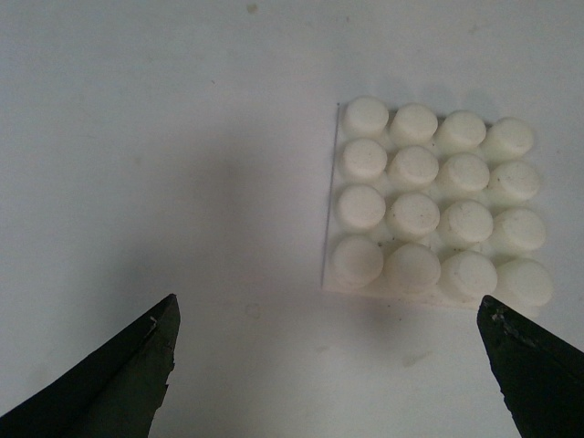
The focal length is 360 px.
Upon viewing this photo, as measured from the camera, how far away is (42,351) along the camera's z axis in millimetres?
185

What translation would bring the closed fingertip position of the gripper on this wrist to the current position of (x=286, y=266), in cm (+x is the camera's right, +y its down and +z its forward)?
(-1.1, 0.2, 10.9)

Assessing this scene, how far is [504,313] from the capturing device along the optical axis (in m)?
0.089

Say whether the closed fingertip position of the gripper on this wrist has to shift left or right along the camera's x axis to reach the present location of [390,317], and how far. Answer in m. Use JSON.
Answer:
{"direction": "right", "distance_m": 0.046}

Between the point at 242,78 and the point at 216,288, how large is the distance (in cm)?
15.3

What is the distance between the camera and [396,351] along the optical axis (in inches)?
7.65

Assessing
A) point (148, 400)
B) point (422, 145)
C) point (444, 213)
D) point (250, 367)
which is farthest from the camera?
point (422, 145)

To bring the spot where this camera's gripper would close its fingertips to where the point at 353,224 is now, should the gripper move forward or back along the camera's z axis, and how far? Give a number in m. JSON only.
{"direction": "forward", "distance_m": 0.101}

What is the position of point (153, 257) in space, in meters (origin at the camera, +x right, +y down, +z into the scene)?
(-0.079, 0.020, 0.207)

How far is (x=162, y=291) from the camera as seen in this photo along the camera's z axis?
20.0 centimetres

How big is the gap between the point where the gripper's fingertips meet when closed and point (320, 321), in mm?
103

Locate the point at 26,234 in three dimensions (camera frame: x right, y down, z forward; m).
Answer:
(-0.153, 0.007, 0.207)

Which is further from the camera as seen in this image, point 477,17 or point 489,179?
point 477,17

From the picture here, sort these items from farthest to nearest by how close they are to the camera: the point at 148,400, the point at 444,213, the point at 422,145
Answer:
the point at 422,145 → the point at 444,213 → the point at 148,400

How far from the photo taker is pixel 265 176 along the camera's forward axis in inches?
9.09

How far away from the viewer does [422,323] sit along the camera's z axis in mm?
201

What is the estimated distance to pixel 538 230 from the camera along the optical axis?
20.3cm

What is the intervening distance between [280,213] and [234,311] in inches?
2.52

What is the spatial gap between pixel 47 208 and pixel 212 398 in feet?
0.482

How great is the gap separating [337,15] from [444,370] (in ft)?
0.879

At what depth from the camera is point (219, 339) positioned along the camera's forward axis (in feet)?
0.629

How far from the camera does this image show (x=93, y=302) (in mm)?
195

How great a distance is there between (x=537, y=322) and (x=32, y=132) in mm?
333

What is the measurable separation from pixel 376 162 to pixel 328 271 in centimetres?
6.9

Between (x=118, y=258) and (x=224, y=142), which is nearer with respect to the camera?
(x=118, y=258)

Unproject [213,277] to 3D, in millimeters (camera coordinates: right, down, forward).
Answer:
(-44, 31, 204)

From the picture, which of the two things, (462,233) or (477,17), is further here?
(477,17)
